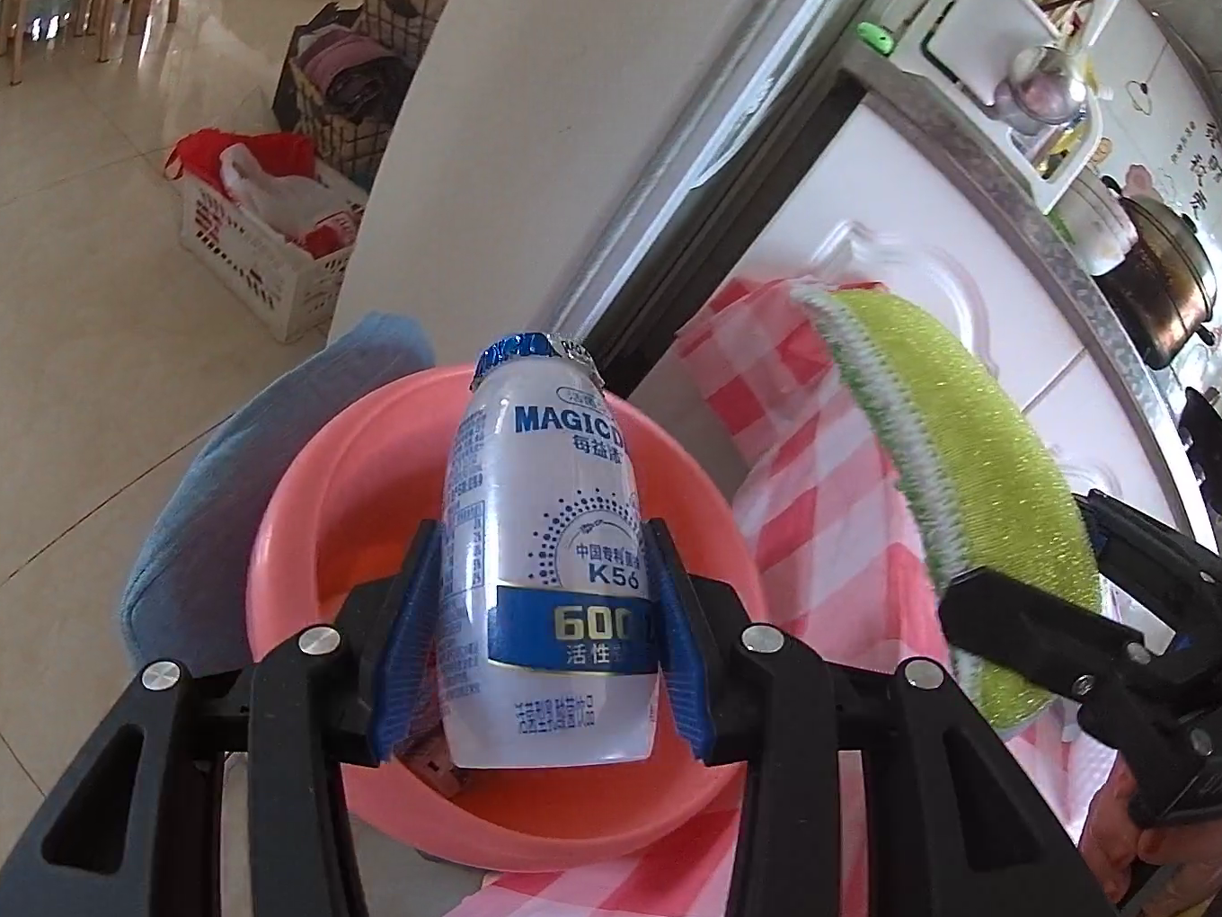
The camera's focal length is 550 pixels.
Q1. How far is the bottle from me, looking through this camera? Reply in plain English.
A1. I'd estimate 81 mm.

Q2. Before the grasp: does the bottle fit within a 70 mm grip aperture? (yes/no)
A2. Yes

